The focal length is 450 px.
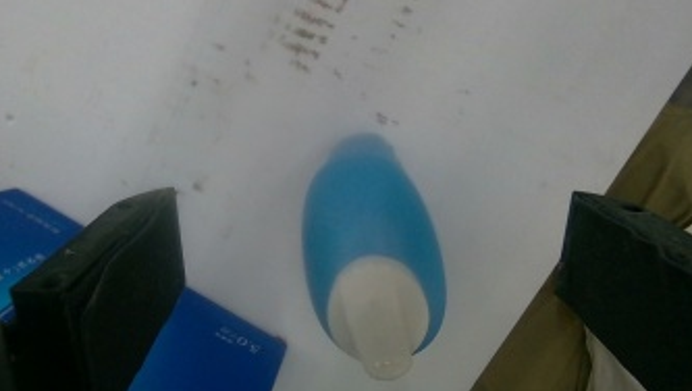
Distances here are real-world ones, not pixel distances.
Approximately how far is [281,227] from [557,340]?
332mm

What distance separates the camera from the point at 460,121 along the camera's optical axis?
319 mm

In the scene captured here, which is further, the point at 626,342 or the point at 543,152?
the point at 543,152

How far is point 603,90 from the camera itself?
312mm

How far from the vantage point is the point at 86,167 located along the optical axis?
1.096 ft

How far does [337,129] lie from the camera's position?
0.32 metres

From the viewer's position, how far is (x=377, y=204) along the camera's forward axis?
0.575 feet

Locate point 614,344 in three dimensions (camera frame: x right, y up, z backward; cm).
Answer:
(4.9, -2.7, -8.5)

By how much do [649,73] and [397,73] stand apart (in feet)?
0.55

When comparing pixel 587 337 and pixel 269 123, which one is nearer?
pixel 269 123

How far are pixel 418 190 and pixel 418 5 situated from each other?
128 millimetres

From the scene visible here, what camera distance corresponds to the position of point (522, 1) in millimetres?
303

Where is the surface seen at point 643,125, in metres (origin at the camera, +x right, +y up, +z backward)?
(0.204, 0.048, -0.316)

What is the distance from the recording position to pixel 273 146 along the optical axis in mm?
326

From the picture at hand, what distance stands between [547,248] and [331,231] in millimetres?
224

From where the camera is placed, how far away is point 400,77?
1.032 feet

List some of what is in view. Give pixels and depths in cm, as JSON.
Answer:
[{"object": "bottle", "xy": [373, 242], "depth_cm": 16.3}]

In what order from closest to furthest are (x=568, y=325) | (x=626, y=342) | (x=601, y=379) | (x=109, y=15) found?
(x=626, y=342) → (x=109, y=15) → (x=601, y=379) → (x=568, y=325)
